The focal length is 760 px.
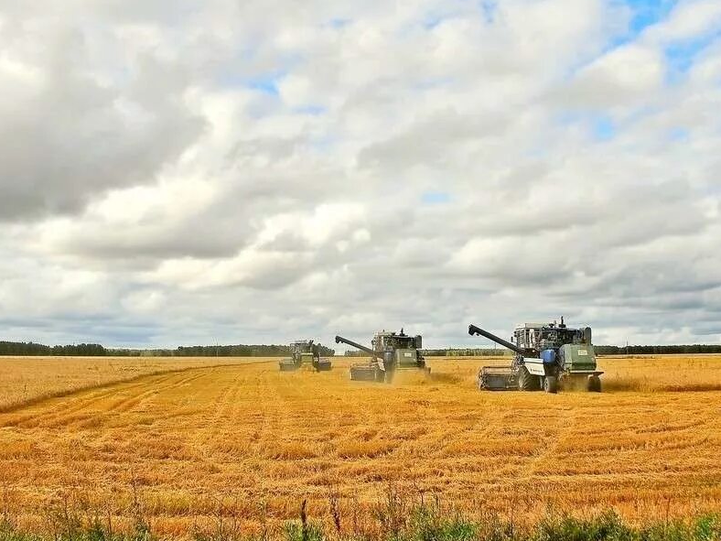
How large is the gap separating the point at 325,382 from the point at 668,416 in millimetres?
34054

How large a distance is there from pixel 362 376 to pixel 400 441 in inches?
1437

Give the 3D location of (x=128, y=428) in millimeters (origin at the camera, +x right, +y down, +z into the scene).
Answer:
(-7683, 5262, 26264)

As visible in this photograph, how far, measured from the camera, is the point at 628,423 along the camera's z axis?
78.9 feet

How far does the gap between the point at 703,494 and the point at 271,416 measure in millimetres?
17272

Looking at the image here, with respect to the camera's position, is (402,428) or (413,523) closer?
(413,523)

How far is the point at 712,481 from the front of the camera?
1558 cm

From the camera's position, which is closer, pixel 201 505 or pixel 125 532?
pixel 125 532

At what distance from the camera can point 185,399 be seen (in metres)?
39.5

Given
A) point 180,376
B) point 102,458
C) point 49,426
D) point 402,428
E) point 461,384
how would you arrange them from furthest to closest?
point 180,376, point 461,384, point 49,426, point 402,428, point 102,458

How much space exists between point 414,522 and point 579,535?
210 centimetres

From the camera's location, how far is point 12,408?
3503 centimetres

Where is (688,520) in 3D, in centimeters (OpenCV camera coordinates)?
(476, 363, 1093)

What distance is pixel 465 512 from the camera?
12.8 metres

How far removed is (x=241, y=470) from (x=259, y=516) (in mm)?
4694

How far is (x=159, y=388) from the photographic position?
167ft

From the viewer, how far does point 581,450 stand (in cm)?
1966

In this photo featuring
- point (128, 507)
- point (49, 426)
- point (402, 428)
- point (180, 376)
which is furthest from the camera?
point (180, 376)

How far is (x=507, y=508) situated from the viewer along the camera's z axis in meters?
13.2

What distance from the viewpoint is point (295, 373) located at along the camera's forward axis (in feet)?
257

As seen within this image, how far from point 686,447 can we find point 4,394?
34.2 metres

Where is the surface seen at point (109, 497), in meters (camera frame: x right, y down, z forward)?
(-4.70, 4.26, 14.92)

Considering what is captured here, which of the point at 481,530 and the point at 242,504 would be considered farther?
the point at 242,504
